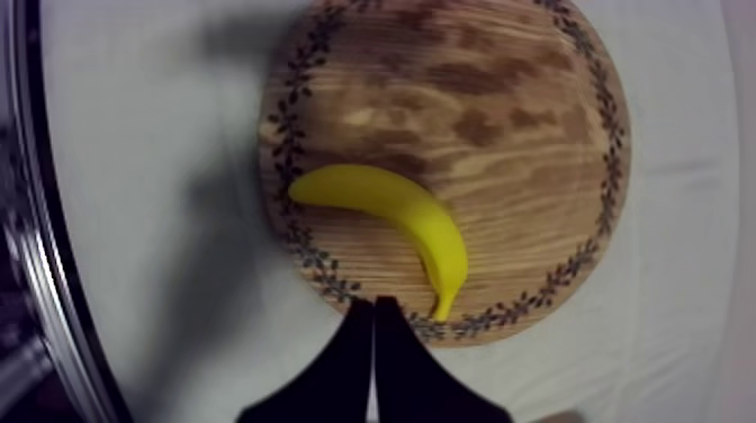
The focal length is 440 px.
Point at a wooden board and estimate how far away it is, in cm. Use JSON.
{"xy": [458, 92], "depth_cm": 30.4}
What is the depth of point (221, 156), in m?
0.273
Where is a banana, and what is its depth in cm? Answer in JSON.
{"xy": [352, 187], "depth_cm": 26.8}
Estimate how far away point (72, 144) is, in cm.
24.5
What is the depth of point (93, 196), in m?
0.255
